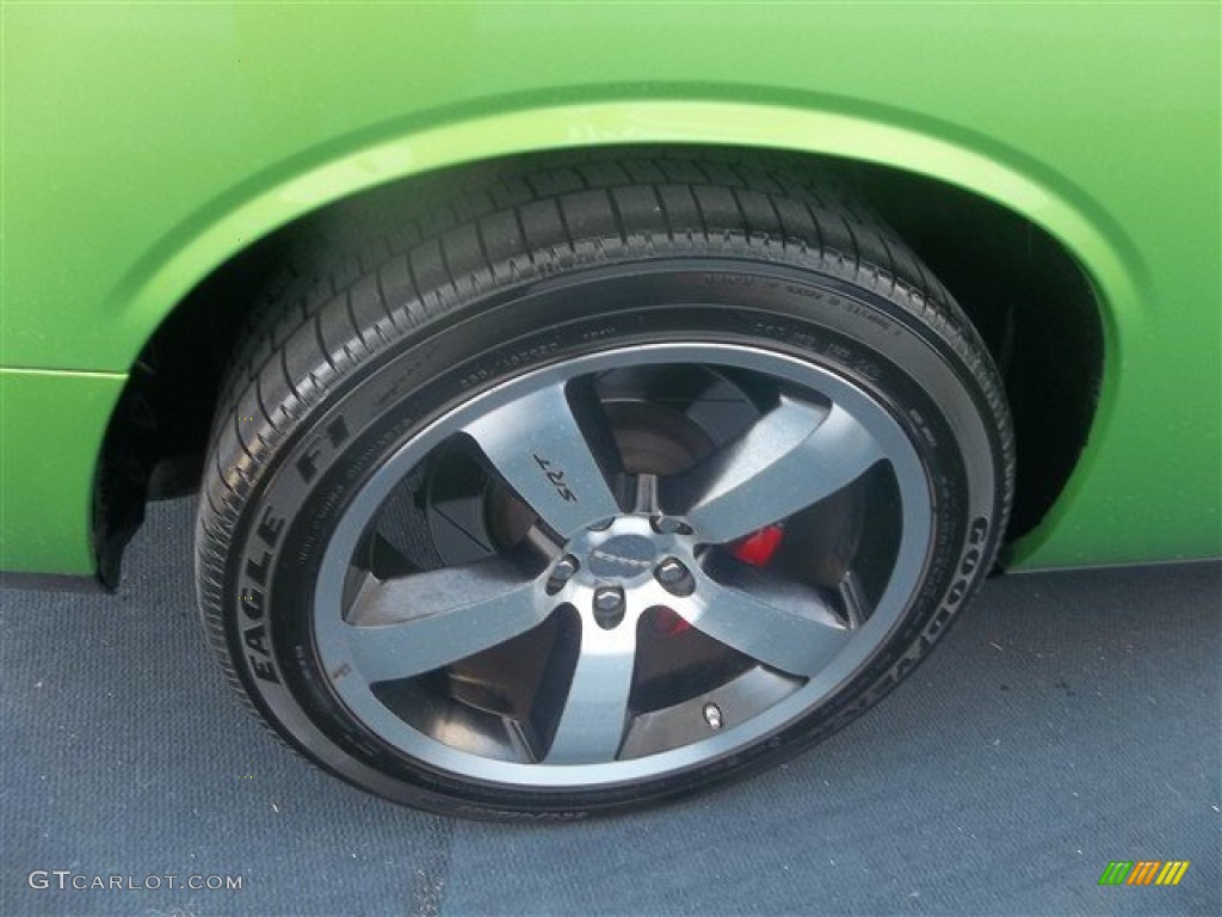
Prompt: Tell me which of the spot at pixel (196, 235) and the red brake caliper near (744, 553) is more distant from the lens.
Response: red brake caliper near (744, 553)

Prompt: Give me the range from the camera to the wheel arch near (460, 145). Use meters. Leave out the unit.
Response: 1.265

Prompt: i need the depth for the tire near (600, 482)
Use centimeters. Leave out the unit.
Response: 145.4

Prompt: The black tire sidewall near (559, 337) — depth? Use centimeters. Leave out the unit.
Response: 135.1

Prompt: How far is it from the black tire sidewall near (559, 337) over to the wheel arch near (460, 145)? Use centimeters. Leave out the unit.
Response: 17.5

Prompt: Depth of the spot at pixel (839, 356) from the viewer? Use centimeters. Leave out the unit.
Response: 140.2

